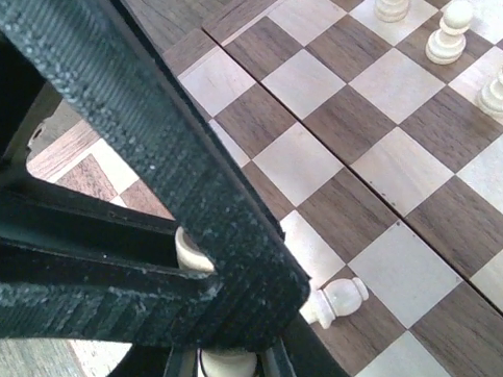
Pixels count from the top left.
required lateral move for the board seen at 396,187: Right
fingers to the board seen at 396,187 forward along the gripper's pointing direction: 7.7 cm
